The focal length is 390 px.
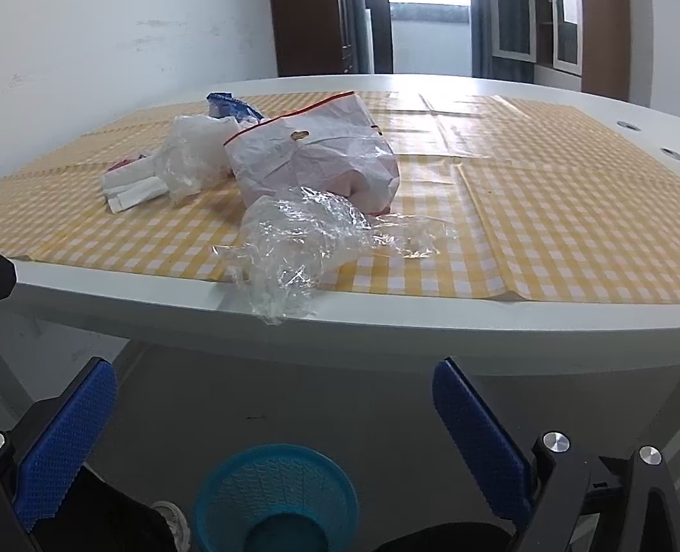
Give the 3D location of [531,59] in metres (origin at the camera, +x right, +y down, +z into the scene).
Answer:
(1.687, -1.736, 2.653)

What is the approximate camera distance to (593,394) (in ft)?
3.226

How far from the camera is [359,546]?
0.709 metres

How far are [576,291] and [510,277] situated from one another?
51 millimetres

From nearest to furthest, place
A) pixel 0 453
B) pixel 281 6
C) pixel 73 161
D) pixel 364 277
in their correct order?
1. pixel 0 453
2. pixel 364 277
3. pixel 73 161
4. pixel 281 6

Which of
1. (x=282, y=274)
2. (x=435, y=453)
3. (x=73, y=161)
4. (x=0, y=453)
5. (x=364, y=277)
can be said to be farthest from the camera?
(x=435, y=453)

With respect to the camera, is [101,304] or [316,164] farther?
[316,164]

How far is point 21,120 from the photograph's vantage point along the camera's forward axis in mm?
605

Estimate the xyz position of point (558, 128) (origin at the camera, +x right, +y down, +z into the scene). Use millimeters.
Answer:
(415, -258, 608)

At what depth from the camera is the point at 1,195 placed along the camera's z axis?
1.467 ft

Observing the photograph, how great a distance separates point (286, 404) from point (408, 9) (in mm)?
3576

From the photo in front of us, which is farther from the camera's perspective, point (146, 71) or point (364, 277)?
point (146, 71)

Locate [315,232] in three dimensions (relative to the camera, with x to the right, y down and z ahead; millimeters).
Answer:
(-14, -25, 227)

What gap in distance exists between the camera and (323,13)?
6.991 ft

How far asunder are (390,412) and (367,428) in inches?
3.20

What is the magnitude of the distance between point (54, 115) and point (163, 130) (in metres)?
0.359

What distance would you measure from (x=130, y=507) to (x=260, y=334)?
1.777ft

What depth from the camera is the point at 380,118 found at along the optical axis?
0.624m

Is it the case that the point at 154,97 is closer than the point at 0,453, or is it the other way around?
the point at 0,453

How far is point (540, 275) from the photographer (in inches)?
9.80

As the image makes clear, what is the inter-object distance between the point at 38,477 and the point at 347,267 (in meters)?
0.221

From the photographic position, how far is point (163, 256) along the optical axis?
27.9 centimetres

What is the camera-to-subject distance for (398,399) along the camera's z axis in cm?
105.4
